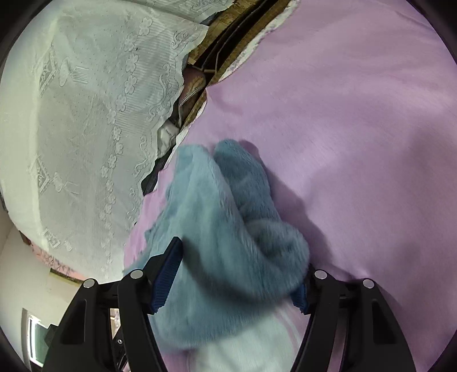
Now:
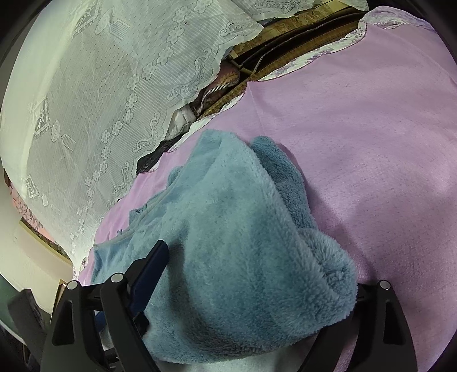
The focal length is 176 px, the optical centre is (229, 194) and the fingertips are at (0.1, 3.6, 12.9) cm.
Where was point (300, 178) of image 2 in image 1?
[260, 169]
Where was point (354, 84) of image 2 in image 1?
[296, 56]
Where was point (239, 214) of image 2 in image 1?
[205, 219]
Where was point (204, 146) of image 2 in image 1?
[182, 161]
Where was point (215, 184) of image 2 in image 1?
[189, 197]
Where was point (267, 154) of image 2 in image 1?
[228, 156]
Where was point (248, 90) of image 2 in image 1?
[208, 96]
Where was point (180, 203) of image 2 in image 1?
[176, 216]
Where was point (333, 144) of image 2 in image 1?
[284, 126]
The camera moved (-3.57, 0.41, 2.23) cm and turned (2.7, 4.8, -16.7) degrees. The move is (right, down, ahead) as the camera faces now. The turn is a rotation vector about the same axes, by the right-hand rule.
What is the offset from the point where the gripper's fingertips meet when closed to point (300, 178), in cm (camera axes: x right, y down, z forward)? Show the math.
Same point in image 1: (260, 169)
Lens distortion: too large to triangulate
Depth ≈ 11.9 cm
Right of the camera ≈ 5.1 cm
Down from the camera ≈ -1.2 cm
From the fingertips = (right, down, depth) − fingertips = (5.1, -1.2, 11.9) − (0.1, 3.6, 12.9) = (5.0, -4.8, -1.0) cm
Between the fingers? no
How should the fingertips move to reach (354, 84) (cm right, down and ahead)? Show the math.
Same point in image 1: (296, 56)
Lens distortion: too large to triangulate
Depth ≈ 12.4 cm
Right of the camera ≈ 13.3 cm
Down from the camera ≈ -11.8 cm
From the fingertips = (right, down, depth) − fingertips = (13.3, -11.8, 12.4) − (0.1, 3.6, 12.9) = (13.2, -15.4, -0.5) cm
Between the fingers? no
